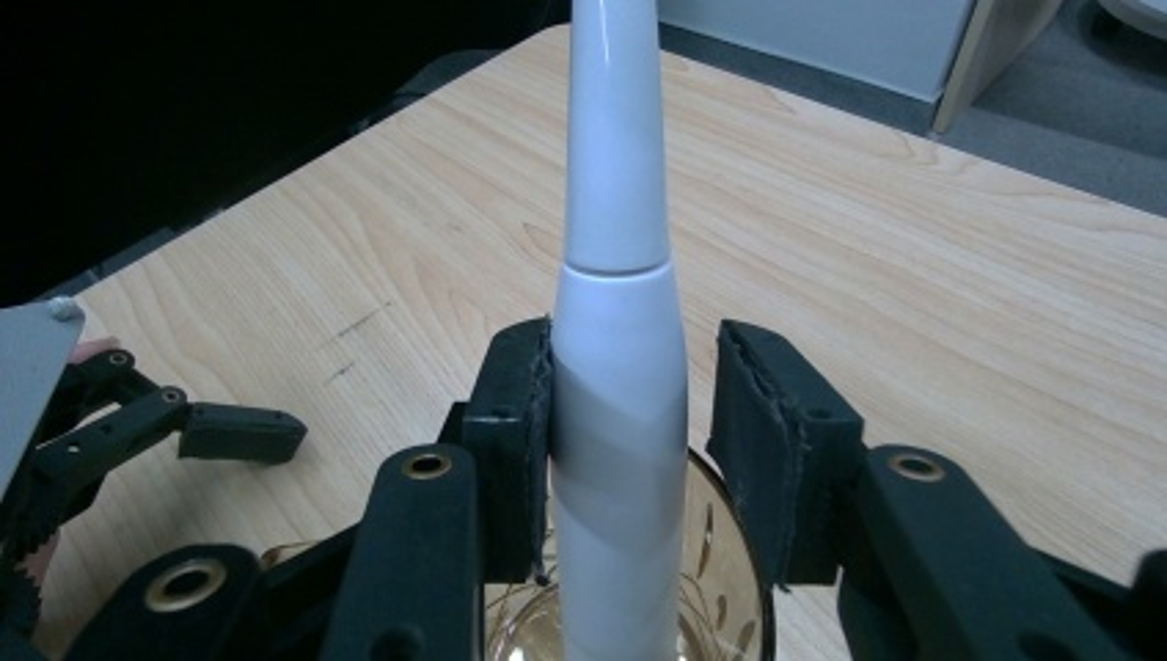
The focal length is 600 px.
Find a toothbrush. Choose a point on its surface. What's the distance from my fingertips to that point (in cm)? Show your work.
Where the fingertips would meet: pixel (629, 376), depth ≈ 11.2 cm
Toothbrush: pixel (617, 334), depth ≈ 8.6 cm
Ahead = object depth − fingertip depth = 8.6 − 11.2 = -2.6 cm
Right of the fingertips ≈ -0.4 cm
Down from the fingertips ≈ -0.8 cm
Total distance = √(ahead² + right² + down²) = √((-2.6)² + (-0.4)² + (-0.8)²) = 2.7 cm
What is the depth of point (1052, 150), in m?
1.131
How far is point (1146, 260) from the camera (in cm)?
25.1
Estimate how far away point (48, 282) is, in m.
1.151
